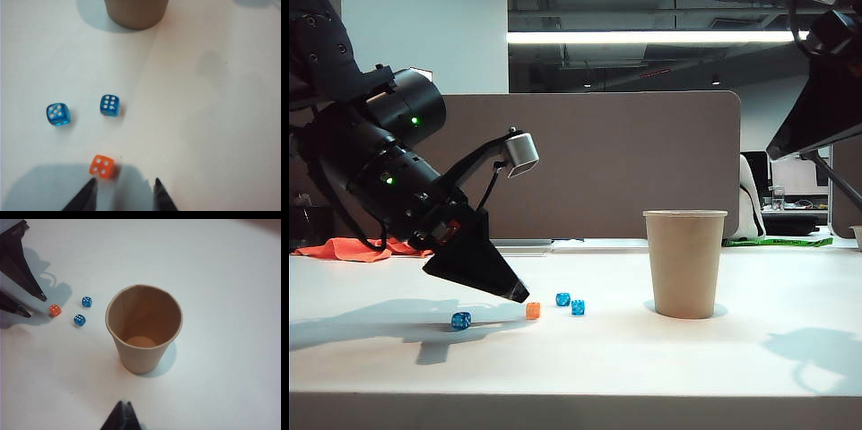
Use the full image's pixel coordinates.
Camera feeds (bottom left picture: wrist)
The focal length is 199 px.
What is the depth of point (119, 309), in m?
0.218
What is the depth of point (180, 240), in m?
0.423
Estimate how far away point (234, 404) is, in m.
0.244
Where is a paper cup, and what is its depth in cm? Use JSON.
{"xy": [143, 331], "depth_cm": 27.5}
